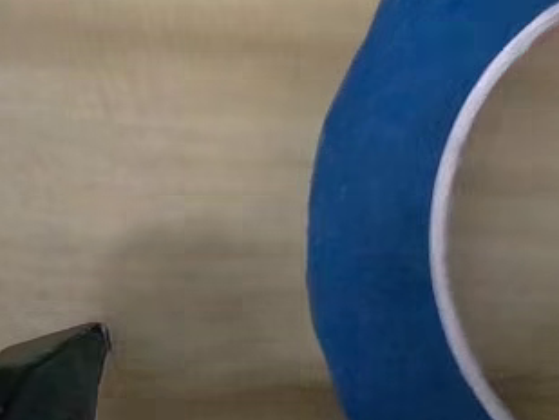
If I'm looking through this camera, how far away is point column 444, row 417 in centimetres? ~10.2 centimeters
What is the direct line distance between point column 451, row 122 and point column 467, row 96 in centimetres? ~0.5 centimeters
How far from the camera would you say point column 116, row 53 is in centimetres? ~11.5 centimeters
What depth would a depth sensor at the camera report for point column 474, row 98 in centimetres? ~10.9 centimeters
Is point column 467, row 96 out past 20 centimeters from the camera? no
What's the camera's distance to point column 341, row 295 in centimetres? ~10.6 centimeters
Could you tell me how far apart point column 116, row 53 and point column 474, row 98 really are in centimetres? ~5.6 centimeters
I want to know how far point column 451, row 122 is from the camera. Report lengths in centimetres. ~10.8 centimeters
